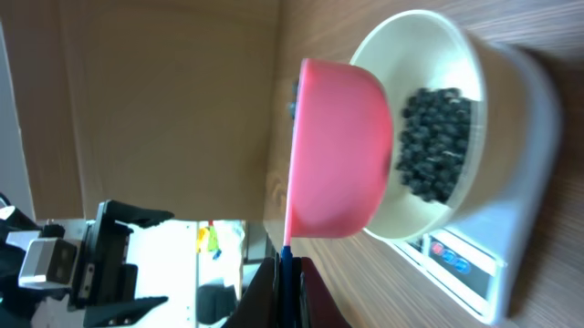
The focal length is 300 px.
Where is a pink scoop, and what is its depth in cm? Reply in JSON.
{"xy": [343, 133], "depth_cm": 9.2}
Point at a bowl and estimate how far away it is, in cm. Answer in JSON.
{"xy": [418, 53], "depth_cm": 24.3}
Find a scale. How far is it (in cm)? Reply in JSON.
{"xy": [467, 255], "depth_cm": 24.3}
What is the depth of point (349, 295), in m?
0.473
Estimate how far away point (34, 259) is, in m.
0.273
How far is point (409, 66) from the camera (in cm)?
26.2
